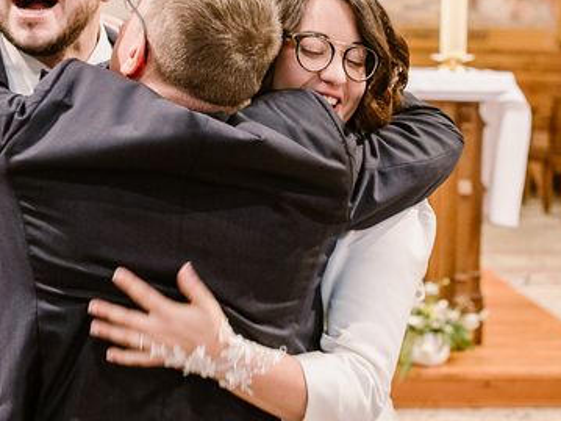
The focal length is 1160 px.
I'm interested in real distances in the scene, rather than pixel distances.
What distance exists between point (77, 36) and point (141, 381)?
722 millimetres

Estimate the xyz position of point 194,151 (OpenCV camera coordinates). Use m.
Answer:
(-0.09, -0.07, 1.27)

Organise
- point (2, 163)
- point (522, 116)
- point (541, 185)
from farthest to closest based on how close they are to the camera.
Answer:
point (541, 185) > point (522, 116) > point (2, 163)

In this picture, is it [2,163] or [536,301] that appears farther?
[536,301]

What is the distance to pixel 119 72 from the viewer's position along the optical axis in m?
1.38

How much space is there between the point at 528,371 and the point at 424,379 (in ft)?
1.54

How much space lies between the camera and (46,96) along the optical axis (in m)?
1.32

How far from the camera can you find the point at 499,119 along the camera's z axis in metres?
4.65

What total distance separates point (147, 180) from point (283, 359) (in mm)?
290

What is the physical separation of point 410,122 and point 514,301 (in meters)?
4.67

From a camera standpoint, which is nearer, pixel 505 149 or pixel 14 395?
pixel 14 395

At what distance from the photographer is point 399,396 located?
490 cm

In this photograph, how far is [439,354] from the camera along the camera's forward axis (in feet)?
16.4

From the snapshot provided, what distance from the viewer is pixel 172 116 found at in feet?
4.14

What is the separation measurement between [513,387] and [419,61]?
7.23 metres

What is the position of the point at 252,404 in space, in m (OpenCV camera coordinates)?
(-0.04, 0.24, 1.44)

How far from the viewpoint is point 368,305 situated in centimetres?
160

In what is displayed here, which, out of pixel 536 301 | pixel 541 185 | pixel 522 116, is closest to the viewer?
pixel 522 116

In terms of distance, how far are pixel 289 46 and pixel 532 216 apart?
9136 millimetres

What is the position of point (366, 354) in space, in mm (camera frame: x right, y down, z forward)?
(114, 191, 1556)

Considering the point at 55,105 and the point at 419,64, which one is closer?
the point at 55,105

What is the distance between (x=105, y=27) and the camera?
2101mm

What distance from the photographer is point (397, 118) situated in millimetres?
1853
